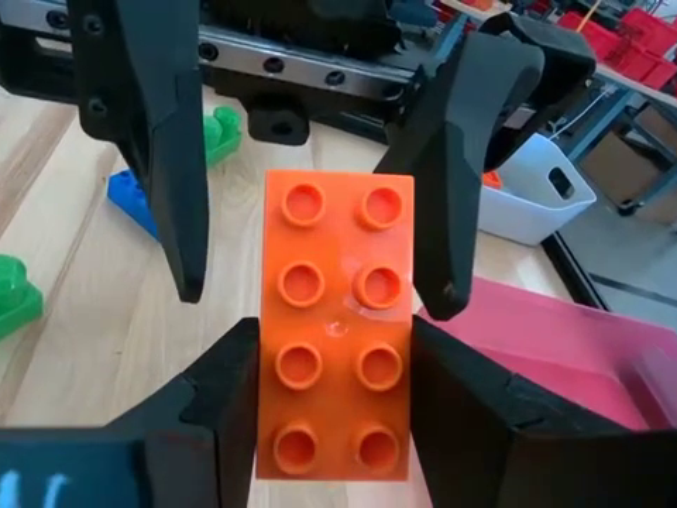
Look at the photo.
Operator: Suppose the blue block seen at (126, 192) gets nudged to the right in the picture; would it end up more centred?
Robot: Yes
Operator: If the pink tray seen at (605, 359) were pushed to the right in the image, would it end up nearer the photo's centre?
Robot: No
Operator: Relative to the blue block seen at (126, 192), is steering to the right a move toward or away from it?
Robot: Away from
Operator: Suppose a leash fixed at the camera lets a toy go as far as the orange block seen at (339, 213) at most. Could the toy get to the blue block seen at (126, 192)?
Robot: No
